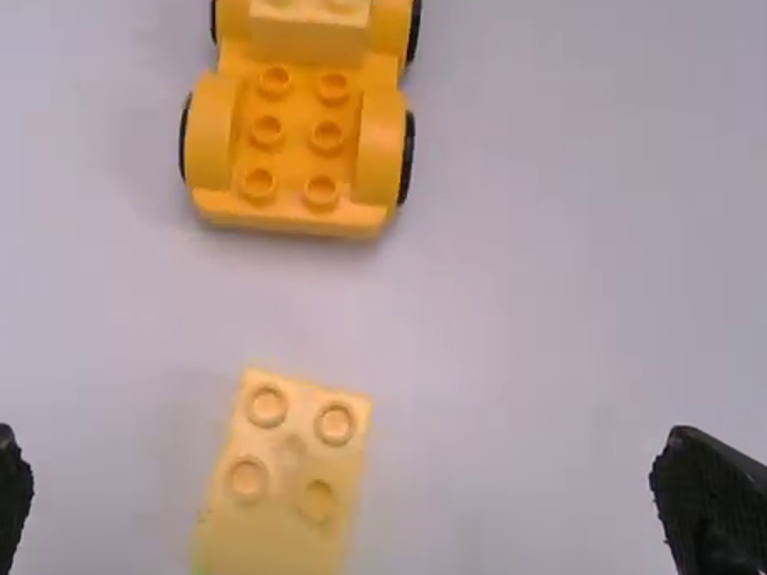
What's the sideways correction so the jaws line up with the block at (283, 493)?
It's 0.011 m to the left.
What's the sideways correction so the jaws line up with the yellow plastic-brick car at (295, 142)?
It's 0.011 m to the left.
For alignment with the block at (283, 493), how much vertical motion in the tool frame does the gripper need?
A correction of 0.043 m down.
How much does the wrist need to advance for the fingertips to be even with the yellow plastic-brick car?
Roughly 0.096 m ahead of the tips.
